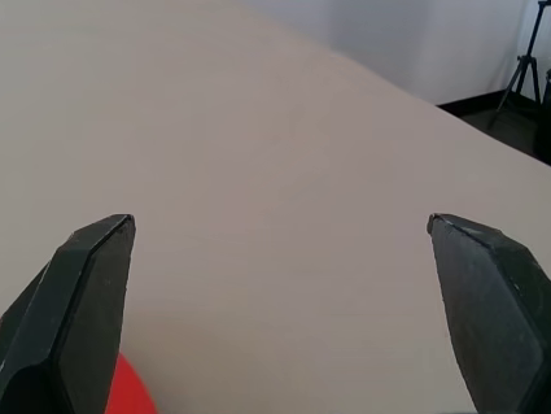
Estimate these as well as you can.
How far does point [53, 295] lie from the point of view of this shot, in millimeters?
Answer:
about 83 millimeters
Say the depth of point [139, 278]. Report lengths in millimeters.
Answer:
about 236 millimeters
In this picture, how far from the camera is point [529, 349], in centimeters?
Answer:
about 8.1 centimeters
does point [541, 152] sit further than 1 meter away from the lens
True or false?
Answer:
true
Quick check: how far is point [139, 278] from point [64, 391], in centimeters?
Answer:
about 16.3 centimeters
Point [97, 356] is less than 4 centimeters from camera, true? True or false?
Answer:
false
